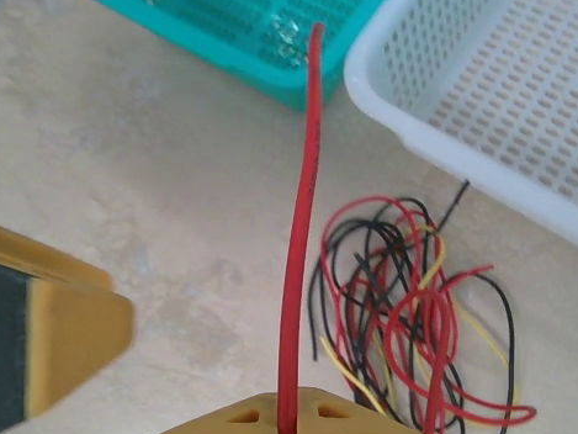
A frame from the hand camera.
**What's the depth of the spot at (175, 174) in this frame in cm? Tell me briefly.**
43 centimeters or so.

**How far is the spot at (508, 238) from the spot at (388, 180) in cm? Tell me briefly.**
Looks like 10 centimeters.

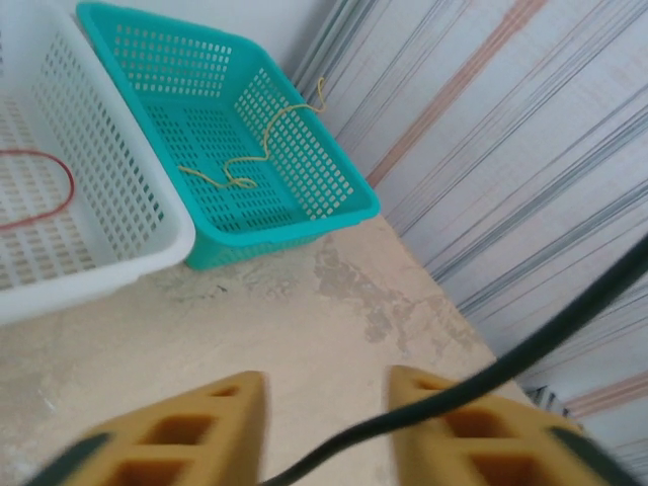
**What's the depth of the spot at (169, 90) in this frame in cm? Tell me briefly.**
56 centimeters or so.

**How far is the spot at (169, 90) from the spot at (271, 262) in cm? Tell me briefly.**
Looks like 30 centimeters.

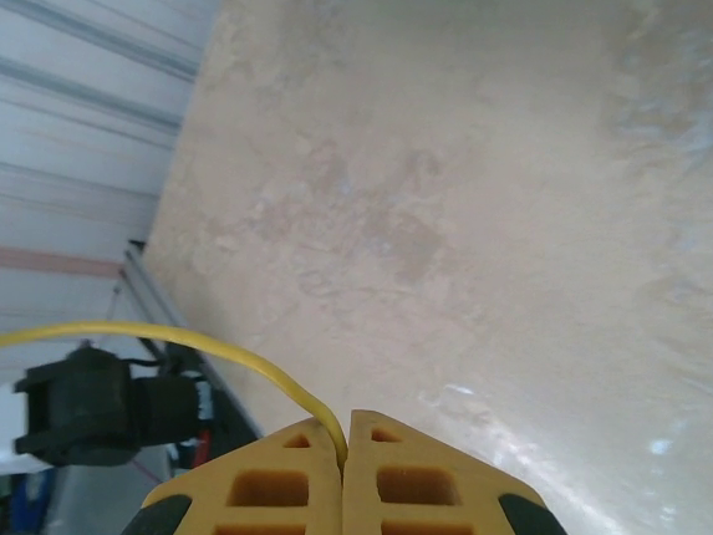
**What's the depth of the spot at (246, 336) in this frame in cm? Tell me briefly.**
44 centimeters or so.

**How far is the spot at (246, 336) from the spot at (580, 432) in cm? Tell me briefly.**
Looks like 29 centimeters.

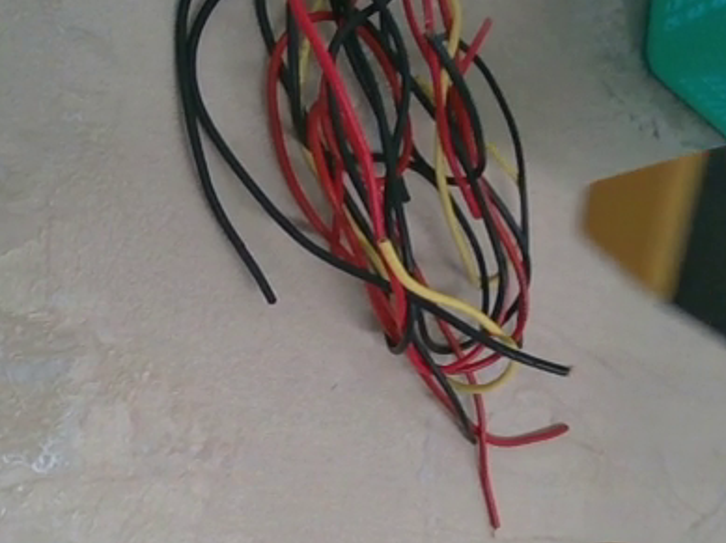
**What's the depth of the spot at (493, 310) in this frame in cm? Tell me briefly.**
31 centimeters or so.

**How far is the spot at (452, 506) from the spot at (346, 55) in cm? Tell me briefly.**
Looks like 18 centimeters.

